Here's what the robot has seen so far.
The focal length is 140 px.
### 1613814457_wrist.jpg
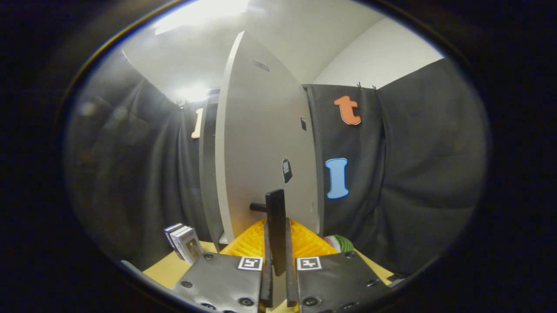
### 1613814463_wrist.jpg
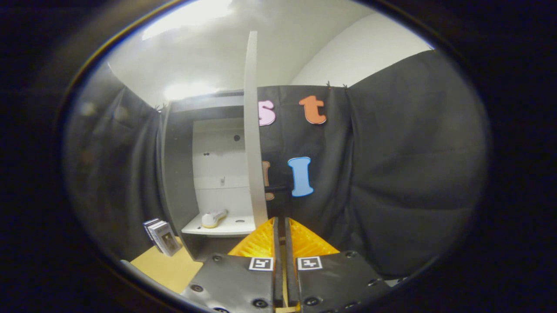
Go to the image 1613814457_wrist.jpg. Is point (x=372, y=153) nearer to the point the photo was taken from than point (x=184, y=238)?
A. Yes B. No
B.

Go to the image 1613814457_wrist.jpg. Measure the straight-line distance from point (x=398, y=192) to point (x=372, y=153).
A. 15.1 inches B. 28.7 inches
A.

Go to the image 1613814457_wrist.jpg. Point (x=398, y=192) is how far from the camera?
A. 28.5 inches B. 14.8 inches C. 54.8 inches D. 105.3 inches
A.

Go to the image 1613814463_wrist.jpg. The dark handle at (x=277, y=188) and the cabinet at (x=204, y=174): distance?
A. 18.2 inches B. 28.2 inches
A.

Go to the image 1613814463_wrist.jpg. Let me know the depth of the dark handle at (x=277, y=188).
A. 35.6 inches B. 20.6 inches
A.

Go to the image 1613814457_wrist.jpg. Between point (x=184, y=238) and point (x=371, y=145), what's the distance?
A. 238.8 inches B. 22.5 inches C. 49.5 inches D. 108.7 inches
C.

